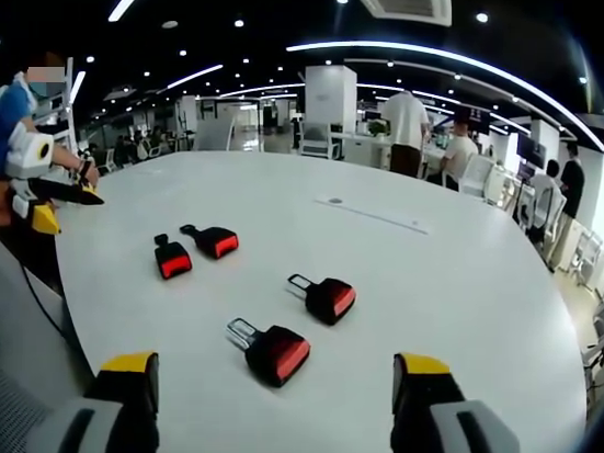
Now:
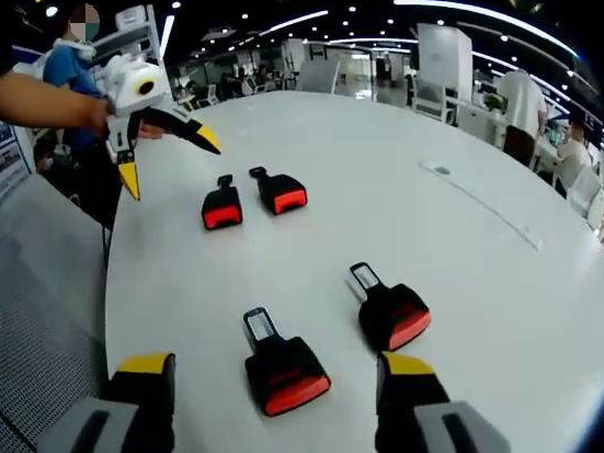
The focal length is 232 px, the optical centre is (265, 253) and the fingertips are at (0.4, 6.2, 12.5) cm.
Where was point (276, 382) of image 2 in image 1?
[275, 353]
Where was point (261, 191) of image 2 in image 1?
[196, 243]
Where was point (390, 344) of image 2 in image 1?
[335, 312]
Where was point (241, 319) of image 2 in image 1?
[225, 330]
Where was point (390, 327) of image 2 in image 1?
[332, 300]
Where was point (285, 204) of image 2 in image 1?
[223, 249]
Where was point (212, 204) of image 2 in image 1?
[164, 257]
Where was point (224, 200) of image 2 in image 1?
[172, 252]
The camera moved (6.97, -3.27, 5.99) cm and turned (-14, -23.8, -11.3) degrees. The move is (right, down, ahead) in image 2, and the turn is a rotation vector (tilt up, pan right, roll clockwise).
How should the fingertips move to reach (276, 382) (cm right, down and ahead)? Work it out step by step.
Match in image 1: (275, 353)
Lens distortion: large, but it mostly cancels out here
With the camera's turn undone = (275, 353) rotated by (14, 23.8, 11.3) degrees = (359, 306)
Shift in x = 359 - 276 = 83 px
Pixels from centre = 359 - 265 = 94 px
Depth = (focal length × move right - pixels from centre × move ahead) / shift = (232 × 6.97 - 94 × 5.99) / 83 = (1617.04 - 563.06) / 83 = 1053.98 / 83 = 12.7 cm
Right of the camera ≈ 0.7 cm
Down from the camera ≈ 7.9 cm
Offset = (right, down, depth) - fingertips = (0.7, 7.9, 12.7) - (0.4, 6.2, 12.5) = (0.3, 1.7, 0.2) cm
If I closed now, would that point be between the fingertips? no
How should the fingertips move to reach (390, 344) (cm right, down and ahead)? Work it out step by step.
Match in image 1: (335, 312)
Lens distortion: too large to triangulate
Depth ≈ 14.1 cm
Right of the camera ≈ 9.1 cm
Down from the camera ≈ 6.6 cm
Offset = (right, down, depth) - fingertips = (9.1, 6.6, 14.1) - (0.4, 6.2, 12.5) = (8.7, 0.4, 1.6) cm
If I closed now, would that point be between the fingertips? no
